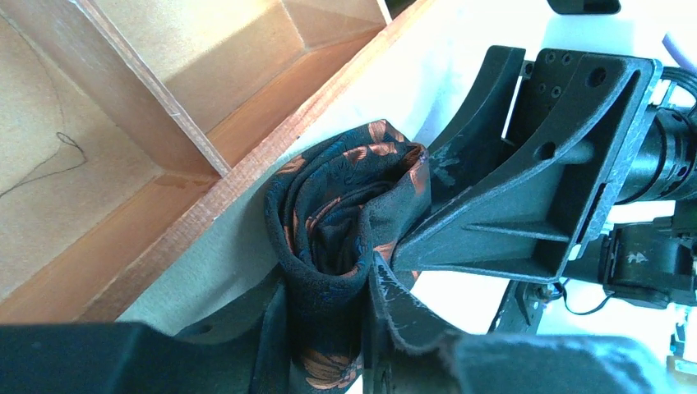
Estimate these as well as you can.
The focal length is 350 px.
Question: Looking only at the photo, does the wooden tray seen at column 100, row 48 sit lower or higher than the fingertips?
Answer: Higher.

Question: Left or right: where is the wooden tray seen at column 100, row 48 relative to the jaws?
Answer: Left.

